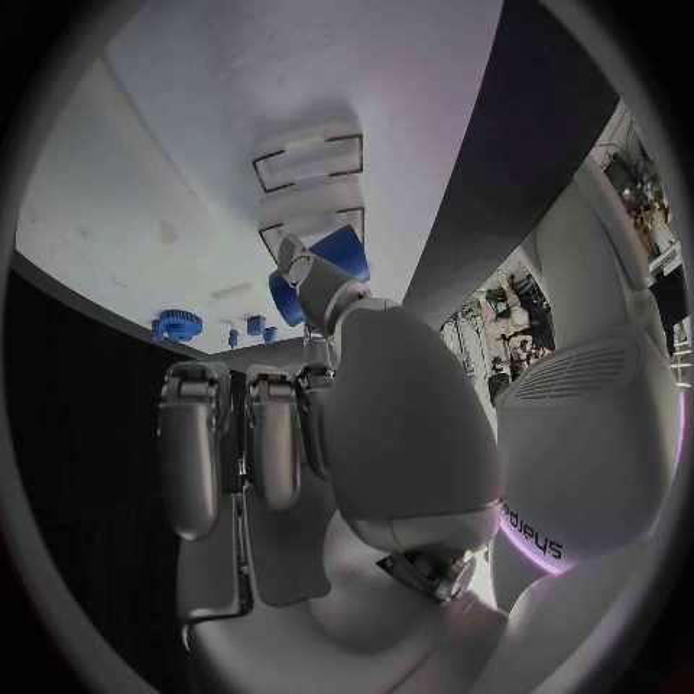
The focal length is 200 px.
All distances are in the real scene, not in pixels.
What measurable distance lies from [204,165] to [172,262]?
9.2cm

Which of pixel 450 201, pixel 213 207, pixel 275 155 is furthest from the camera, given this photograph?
pixel 450 201

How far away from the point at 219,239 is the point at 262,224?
2.01 inches

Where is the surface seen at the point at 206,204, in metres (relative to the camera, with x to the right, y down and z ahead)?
(-0.090, -0.076, 0.098)

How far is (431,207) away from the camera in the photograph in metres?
0.130

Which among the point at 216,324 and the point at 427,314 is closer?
the point at 216,324

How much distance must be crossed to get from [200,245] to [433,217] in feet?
0.630

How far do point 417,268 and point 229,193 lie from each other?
19.4 centimetres

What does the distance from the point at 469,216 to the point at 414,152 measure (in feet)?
0.284

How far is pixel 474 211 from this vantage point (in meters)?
0.134

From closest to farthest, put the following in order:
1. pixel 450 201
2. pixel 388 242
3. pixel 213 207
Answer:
pixel 213 207 → pixel 450 201 → pixel 388 242

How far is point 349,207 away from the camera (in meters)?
0.105

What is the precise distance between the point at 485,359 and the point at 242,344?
9.663 feet

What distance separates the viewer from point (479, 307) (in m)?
2.064

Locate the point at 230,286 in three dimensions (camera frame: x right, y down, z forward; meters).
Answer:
(-0.117, -0.050, 0.182)

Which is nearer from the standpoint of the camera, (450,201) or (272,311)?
(450,201)

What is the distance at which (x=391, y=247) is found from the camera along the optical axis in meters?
0.169

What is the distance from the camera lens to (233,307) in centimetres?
21.6

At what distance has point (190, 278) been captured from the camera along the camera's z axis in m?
0.154

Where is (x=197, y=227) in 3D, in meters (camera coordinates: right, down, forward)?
(-0.106, -0.070, 0.110)

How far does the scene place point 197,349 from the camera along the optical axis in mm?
317

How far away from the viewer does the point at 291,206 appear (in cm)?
10.2

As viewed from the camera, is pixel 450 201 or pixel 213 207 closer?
pixel 213 207
